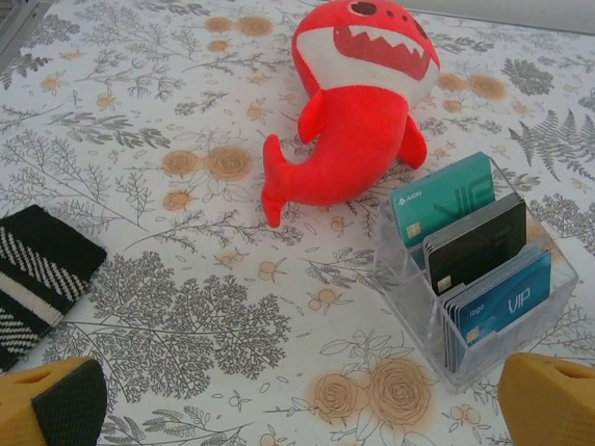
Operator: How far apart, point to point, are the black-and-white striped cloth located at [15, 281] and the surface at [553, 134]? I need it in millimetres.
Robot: ~485 mm
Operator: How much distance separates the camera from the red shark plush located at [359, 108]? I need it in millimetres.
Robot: It's about 309 mm away.
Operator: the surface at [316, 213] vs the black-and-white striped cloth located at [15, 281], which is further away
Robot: My answer is the surface at [316, 213].
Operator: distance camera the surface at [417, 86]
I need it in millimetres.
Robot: The depth is 335 mm.
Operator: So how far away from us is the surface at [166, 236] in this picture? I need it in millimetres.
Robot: I'd say 308 mm.
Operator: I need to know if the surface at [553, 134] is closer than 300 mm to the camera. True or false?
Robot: False.
